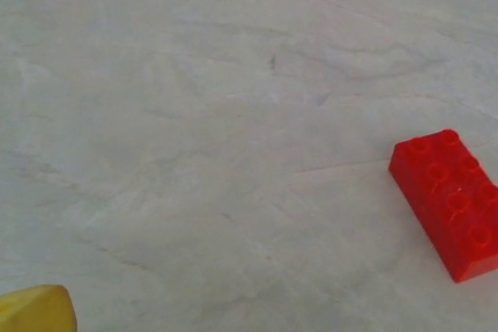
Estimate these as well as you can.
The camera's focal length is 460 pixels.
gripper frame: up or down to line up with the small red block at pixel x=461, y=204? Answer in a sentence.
In the gripper's own frame, pointing straight at the small red block at pixel x=461, y=204 requires the gripper to move down.
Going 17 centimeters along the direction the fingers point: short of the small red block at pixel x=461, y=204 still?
nope
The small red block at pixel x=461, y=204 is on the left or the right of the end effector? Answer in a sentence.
To line up with the small red block at pixel x=461, y=204, the gripper must shift right.
